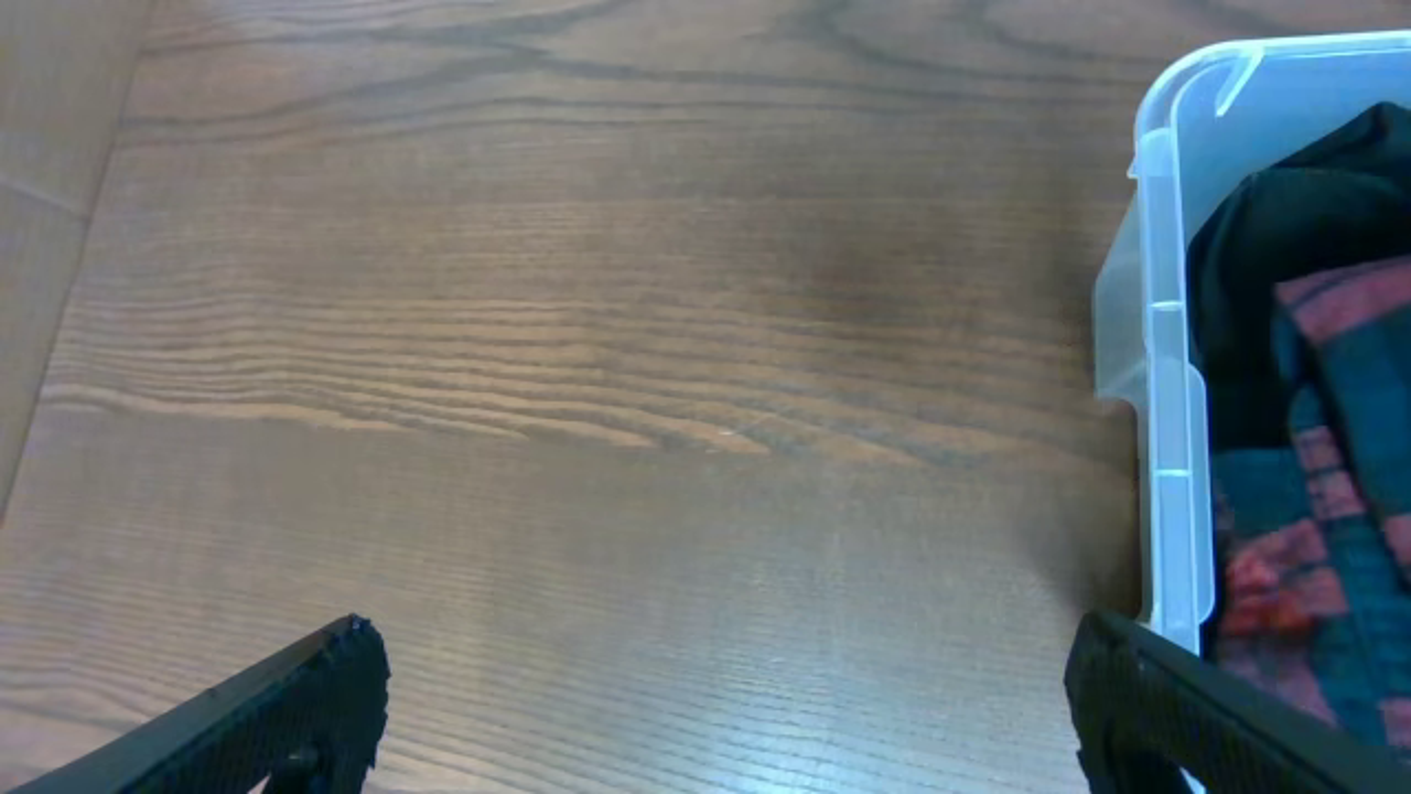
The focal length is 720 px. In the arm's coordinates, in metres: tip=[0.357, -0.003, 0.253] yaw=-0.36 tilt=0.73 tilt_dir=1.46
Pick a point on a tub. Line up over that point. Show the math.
Tub: at (1167, 398)
Going straight down, the gripper lands at: (823, 600)
Gap right in the picture ≈ 0.109 m
Gap up in the picture ≈ 0.061 m
Picture right, in the arm's axes = (cos(yaw), sin(yaw)) = (cos(-0.36), sin(-0.36)) = (0.936, -0.352)
Picture up, in the arm's axes = (-sin(yaw), cos(yaw)) = (0.352, 0.936)
Move = gap right × picture right + gap up × picture up = 0.109 × (0.936, -0.352) + 0.061 × (0.352, 0.936) = (0.123, 0.019) m
New position = tip + move = (0.357, -0.003) + (0.123, 0.019) = (0.480, 0.016) m
Length of the move = √(0.123² + 0.019²) = 0.124 m
Already lined up (within 0.02 m)? 0.124 ≥ 0.02, so no
